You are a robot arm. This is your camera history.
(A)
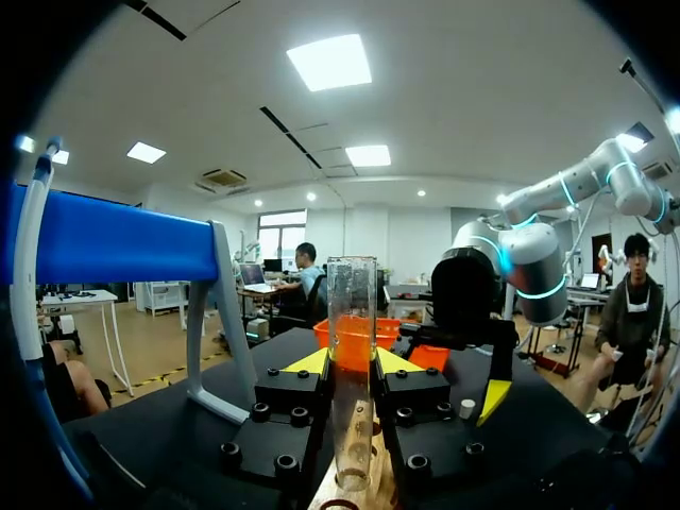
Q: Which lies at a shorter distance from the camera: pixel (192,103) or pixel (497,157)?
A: Pixel (192,103).
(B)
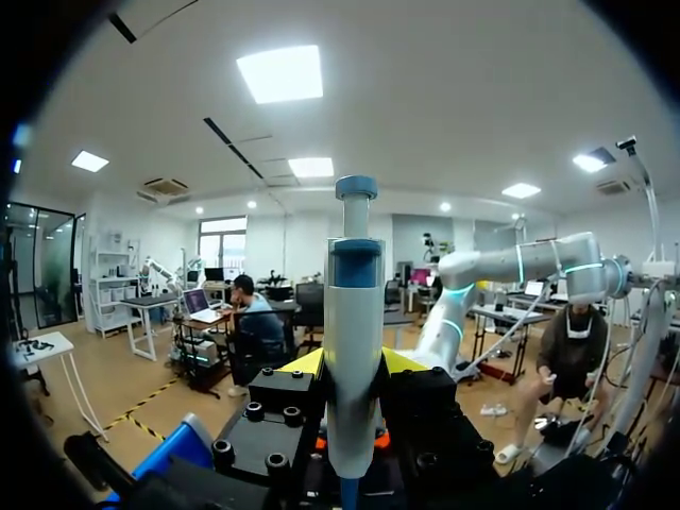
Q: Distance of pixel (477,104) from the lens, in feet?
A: 4.5 feet.
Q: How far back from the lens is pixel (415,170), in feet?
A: 10.1 feet.
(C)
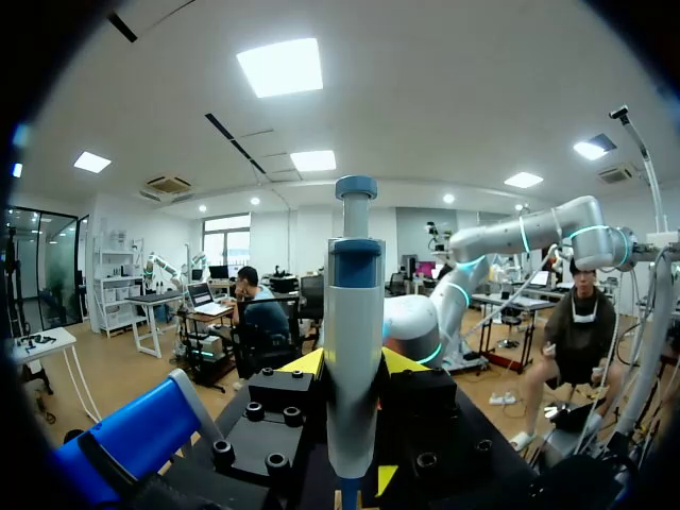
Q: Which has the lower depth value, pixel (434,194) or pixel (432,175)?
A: Pixel (432,175).
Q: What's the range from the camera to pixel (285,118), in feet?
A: 6.2 feet.
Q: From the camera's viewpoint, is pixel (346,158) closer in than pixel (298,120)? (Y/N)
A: N.
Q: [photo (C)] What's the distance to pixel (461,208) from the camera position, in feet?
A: 17.7 feet.
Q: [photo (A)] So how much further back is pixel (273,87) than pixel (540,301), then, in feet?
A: 4.2 feet.
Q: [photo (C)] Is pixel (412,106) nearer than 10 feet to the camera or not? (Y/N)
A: Y.
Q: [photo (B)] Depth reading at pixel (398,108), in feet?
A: 5.5 feet.
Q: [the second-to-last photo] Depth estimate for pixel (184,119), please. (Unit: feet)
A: 4.5 feet.
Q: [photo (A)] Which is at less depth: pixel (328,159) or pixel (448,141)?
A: Pixel (448,141).
